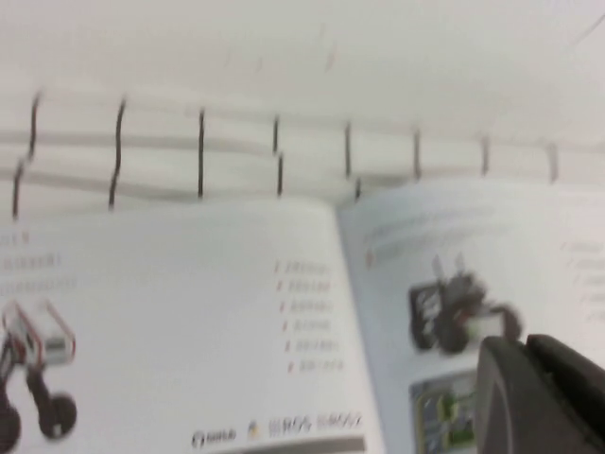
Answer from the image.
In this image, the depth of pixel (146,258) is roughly 14 inches.
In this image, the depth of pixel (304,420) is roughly 12 inches.
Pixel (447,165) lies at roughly 17 inches from the camera.
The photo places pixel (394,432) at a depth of 13 inches.
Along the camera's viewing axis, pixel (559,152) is 17 inches out.
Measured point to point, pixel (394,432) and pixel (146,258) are 7 inches apart.
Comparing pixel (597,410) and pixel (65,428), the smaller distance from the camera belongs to pixel (597,410).
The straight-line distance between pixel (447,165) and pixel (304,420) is 9 inches.
